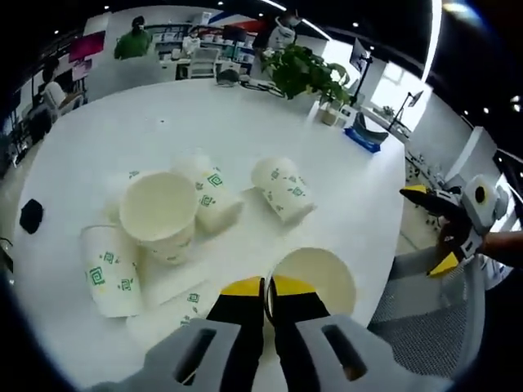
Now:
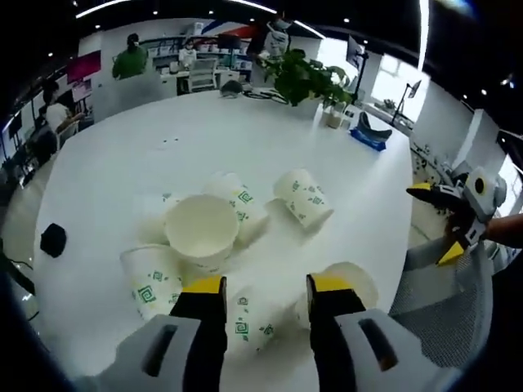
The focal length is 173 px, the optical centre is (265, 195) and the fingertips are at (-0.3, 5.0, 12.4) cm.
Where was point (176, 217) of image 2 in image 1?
[133, 194]
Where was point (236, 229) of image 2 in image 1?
[193, 212]
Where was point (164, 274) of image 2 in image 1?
[116, 257]
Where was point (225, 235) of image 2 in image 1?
[180, 218]
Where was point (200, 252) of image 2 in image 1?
[151, 235]
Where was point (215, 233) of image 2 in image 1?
[171, 215]
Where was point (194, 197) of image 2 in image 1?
[156, 174]
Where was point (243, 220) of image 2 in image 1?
[209, 205]
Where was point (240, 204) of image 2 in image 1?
[209, 187]
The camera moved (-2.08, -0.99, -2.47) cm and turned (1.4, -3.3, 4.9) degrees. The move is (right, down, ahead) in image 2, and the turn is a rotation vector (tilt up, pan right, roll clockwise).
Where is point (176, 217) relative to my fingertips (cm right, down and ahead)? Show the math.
Same point in image 1: (133, 194)
Lens distortion: too large to triangulate
Estimated depth ≈ 15.0 cm
Right of the camera ≈ -8.5 cm
Down from the camera ≈ 2.0 cm
From the fingertips = (right, down, depth) - fingertips = (-8.5, 2.0, 15.0) - (-0.3, 5.0, 12.4) = (-8.2, -3.0, 2.6) cm
Between the fingers? no
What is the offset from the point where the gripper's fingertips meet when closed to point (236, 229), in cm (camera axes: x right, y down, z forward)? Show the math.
Same point in image 1: (193, 212)
Lens distortion: too large to triangulate
Estimated depth ≈ 15.6 cm
Right of the camera = (x - centre x) * depth / focal length = (236 - 265) * 15.6 / 173 = -2.6 cm
Down from the camera = (y - centre y) * depth / focal length = (229 - 195) * 15.6 / 173 = 3.1 cm
From the fingertips = (right, down, depth) - fingertips = (-2.6, 3.1, 15.6) - (-0.3, 5.0, 12.4) = (-2.3, -1.9, 3.2) cm
Between the fingers? no
